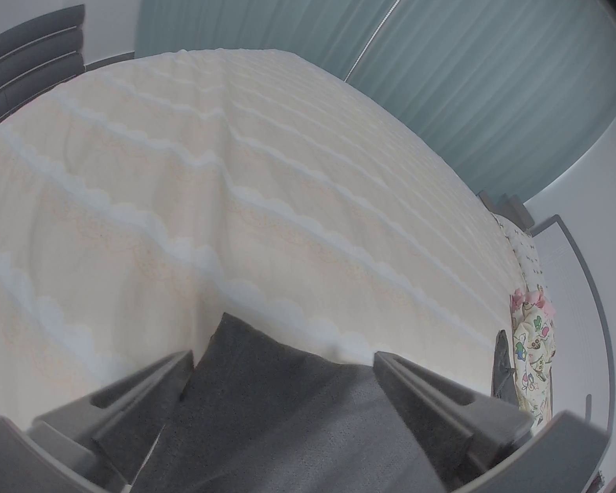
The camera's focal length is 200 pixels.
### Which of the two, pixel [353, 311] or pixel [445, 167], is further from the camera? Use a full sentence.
As for pixel [353, 311] and pixel [445, 167], the farther away is pixel [445, 167].

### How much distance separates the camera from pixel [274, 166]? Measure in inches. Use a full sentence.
Pixel [274, 166] appears at a camera distance of 7.6 inches.

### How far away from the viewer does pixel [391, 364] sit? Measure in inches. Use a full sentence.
The z-distance from the camera to pixel [391, 364] is 3.2 inches.

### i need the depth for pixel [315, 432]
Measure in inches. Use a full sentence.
Pixel [315, 432] sits 3.3 inches from the camera.

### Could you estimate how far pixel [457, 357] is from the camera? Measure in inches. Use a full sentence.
The depth at pixel [457, 357] is 7.6 inches.

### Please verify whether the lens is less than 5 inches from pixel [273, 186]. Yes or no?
no

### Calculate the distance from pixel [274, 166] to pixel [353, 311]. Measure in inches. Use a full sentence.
The distance separating pixel [274, 166] and pixel [353, 311] is roughly 6.0 inches.

